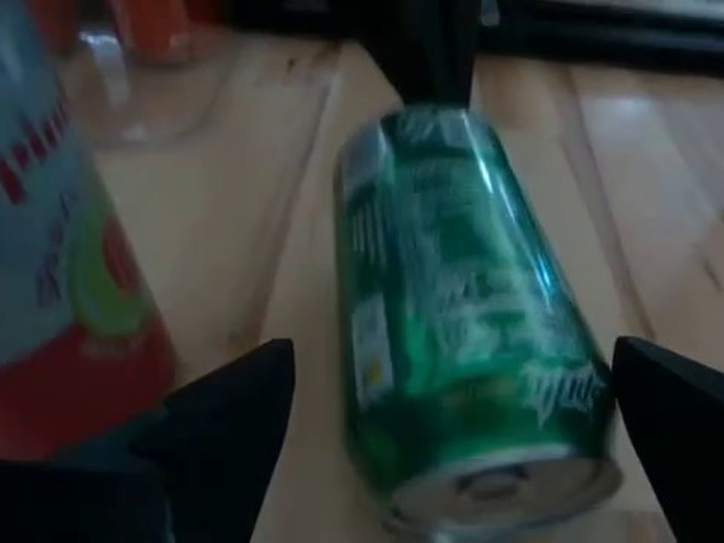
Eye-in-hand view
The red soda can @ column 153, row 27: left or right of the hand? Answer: The red soda can @ column 153, row 27? left.
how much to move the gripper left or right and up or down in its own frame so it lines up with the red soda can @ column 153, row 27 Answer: It's 0.154 metres left and 0.090 metres up in the gripper's frame.
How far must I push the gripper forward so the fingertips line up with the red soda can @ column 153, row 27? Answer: Close to 0.219 metres.
